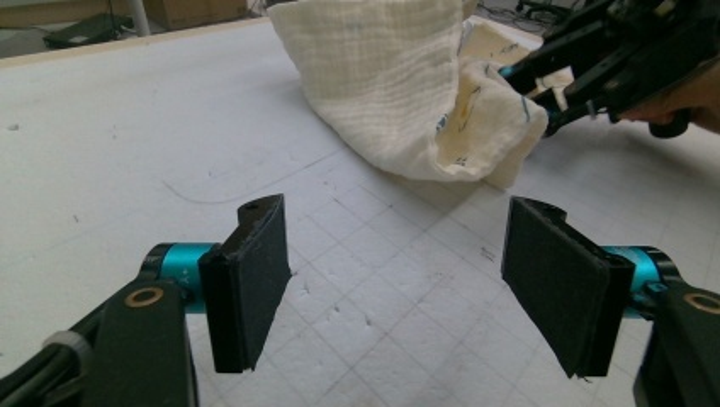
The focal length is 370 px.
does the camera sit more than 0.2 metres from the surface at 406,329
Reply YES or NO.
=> NO
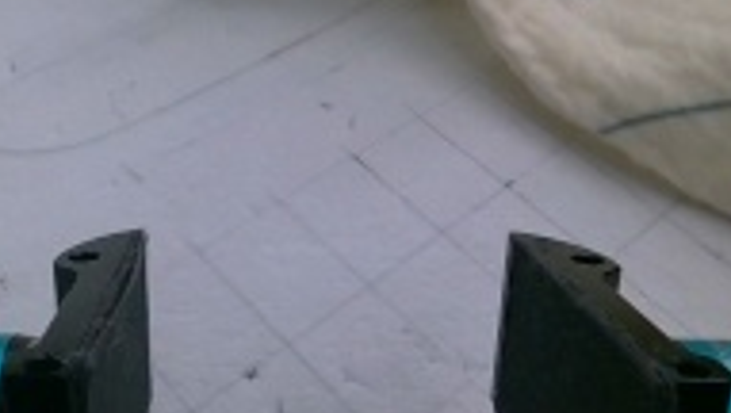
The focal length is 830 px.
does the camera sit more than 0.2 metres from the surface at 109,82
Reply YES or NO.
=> NO
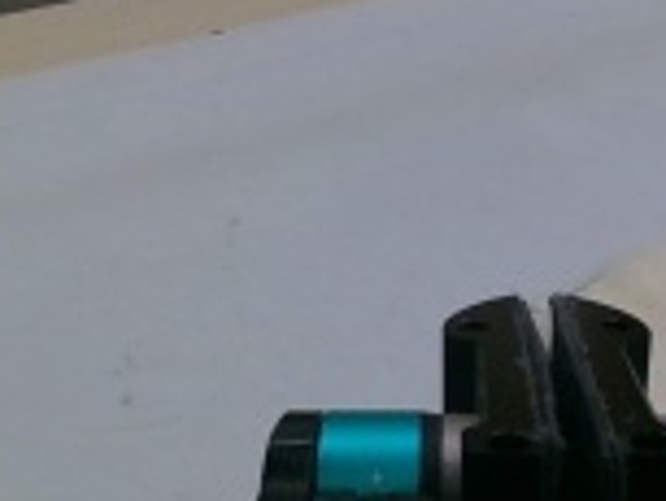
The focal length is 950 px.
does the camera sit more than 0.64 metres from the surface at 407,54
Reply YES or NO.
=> NO
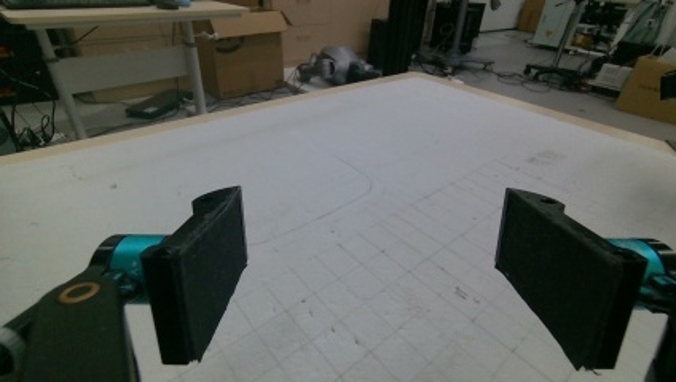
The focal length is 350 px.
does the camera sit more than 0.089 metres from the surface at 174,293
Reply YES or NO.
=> NO
